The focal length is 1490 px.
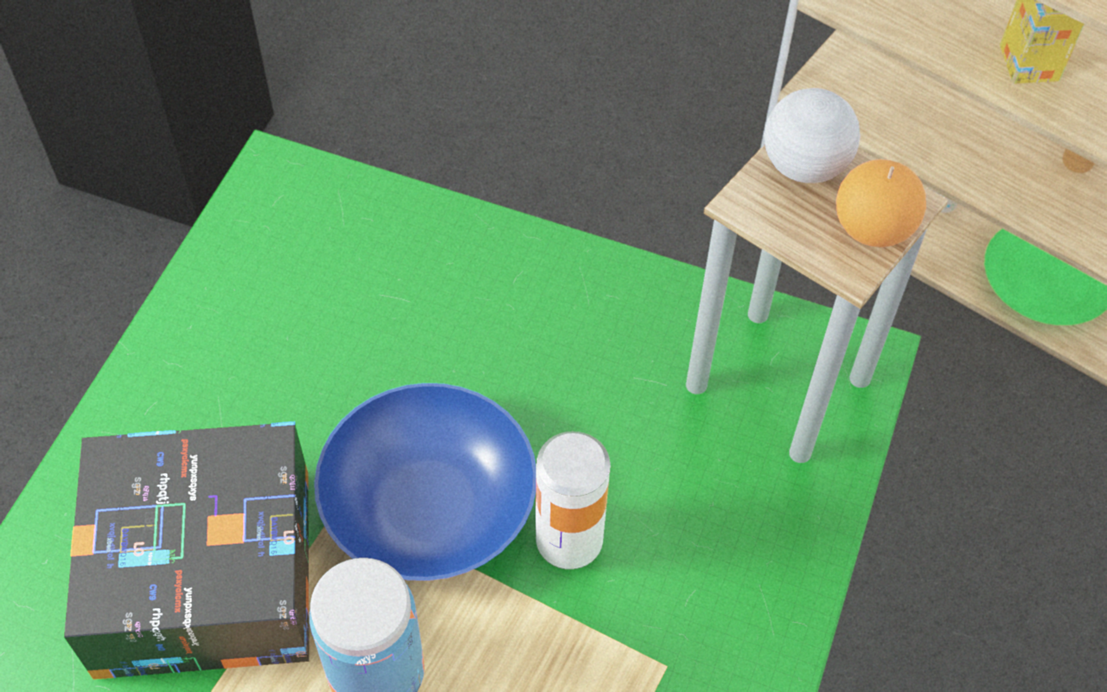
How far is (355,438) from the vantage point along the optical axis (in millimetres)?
1203

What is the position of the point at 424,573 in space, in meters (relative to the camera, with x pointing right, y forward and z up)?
(-0.099, 1.142, -0.174)

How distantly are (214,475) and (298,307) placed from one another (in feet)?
0.758

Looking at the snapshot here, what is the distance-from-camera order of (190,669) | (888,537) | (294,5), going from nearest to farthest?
1. (190,669)
2. (888,537)
3. (294,5)

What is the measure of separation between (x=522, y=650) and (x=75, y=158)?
1.596m

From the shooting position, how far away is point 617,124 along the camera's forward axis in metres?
2.615

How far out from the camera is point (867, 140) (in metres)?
2.311

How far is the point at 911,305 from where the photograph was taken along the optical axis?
2.414 meters

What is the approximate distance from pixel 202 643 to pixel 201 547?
2.75 inches

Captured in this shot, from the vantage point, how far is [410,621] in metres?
1.024

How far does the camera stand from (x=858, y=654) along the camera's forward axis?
82.25 inches

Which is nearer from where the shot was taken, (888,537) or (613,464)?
(613,464)

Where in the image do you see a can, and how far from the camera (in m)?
(571, 499), 1.067 m

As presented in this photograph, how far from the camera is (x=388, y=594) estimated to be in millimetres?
1015

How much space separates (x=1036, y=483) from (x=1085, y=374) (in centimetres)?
22.6

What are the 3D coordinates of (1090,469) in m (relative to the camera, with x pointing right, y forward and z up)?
(0.814, 2.255, -0.187)

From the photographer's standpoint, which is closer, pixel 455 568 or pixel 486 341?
pixel 455 568

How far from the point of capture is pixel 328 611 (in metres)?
1.008

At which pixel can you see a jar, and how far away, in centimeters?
(367, 629), 100.2 centimeters
